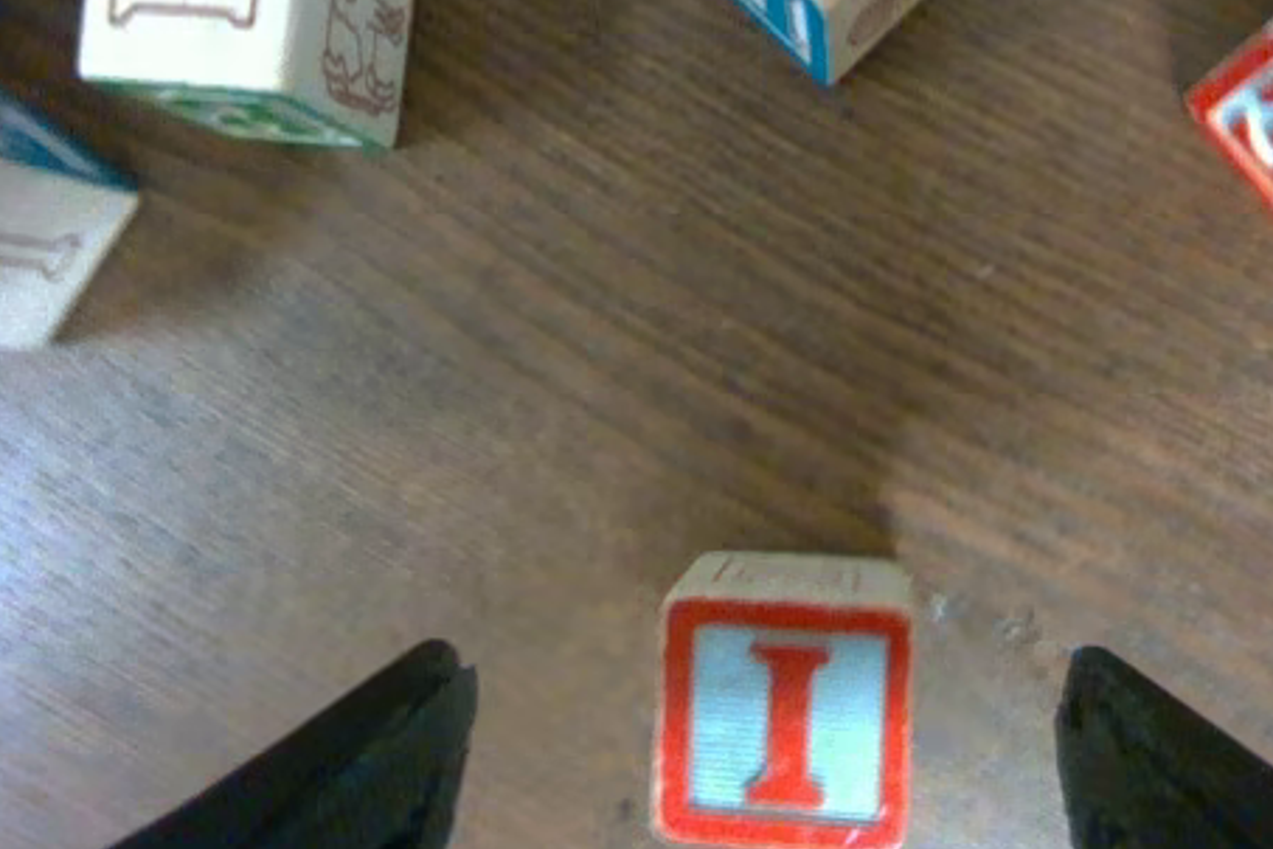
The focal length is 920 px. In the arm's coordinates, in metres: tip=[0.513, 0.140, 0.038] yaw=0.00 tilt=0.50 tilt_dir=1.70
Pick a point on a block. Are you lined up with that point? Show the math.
Block: at (782, 729)
Going straight down, the gripper lands at: (765, 658)
Error right in the image ≈ 0.002 m
Error up in the image ≈ -0.008 m
Image right, in the arm's axes = (cos(yaw), sin(yaw)) = (cos(0.00), sin(0.00)) = (1.000, 0.000)
Image up, in the arm's axes = (-sin(yaw), cos(yaw)) = (0.000, 1.000)
Move = error right × image right + error up × image up = 0.002 × (1.000, 0.000) + (-0.008) × (0.000, 1.000) = (0.002, -0.008) m
Target = tip + move = (0.513, 0.140) + (0.002, -0.008) = (0.515, 0.132) m
Distance to move = √(0.002² + (-0.008)²) = 0.008 m
Lined up (within 0.02 m)? 0.008 < 0.02, so yes
